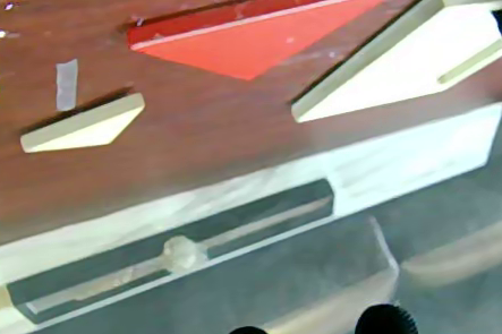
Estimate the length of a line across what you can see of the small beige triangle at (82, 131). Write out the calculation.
Actual span: about 6.5 cm
Opposite edges: (28, 152), (143, 109)
Apparent span = sqrt((143 - 28)^2 + (152 - 109)^2) = 123 px
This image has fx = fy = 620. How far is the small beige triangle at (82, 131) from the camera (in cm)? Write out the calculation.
Depth = focal length * actual span / apparent span = 620 * 6.5 / 123 = 32.8 cm
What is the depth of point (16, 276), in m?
0.613
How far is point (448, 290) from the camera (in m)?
0.788
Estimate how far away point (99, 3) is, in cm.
22.4
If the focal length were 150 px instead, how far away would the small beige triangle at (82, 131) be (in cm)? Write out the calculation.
Depth = focal length * actual span / apparent span = 150 * 6.5 / 123 = 7.9 cm
